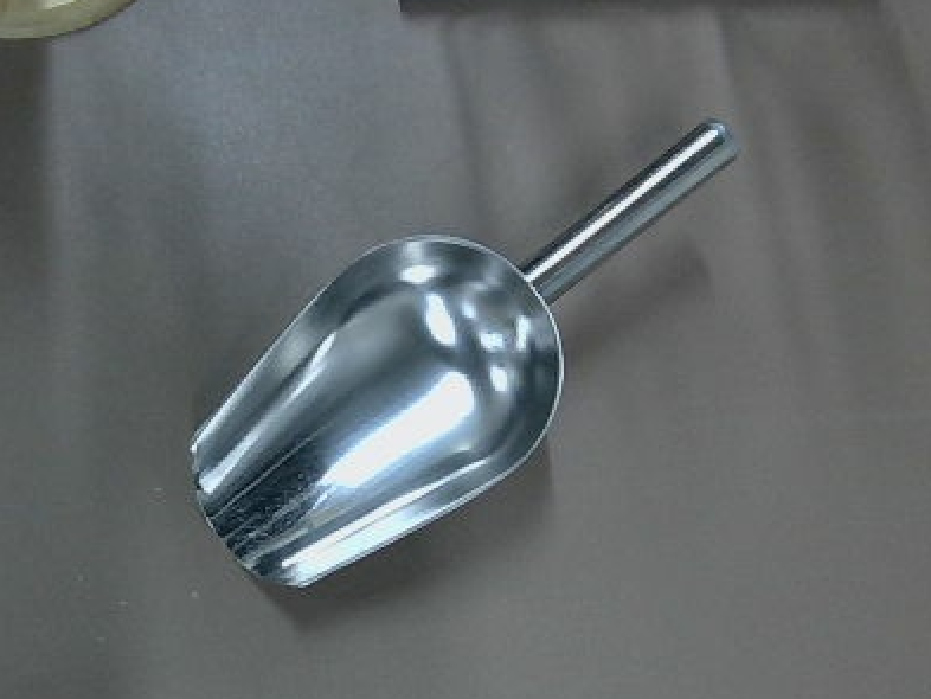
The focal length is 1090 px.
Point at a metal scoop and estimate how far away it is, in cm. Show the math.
Position in the image: (413, 387)
Edge pixels: (229, 547), (709, 121)
Size in pixels = sqrt((709 - 229)**2 + (547 - 121)**2) = 642 px
Real size ~ 24.1 cm
Depth = focal length * real size / size in pixels = 1090 * 24.1 / 642 = 40.9 cm
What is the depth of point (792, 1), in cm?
48.4
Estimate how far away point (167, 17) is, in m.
0.47
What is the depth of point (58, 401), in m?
0.43
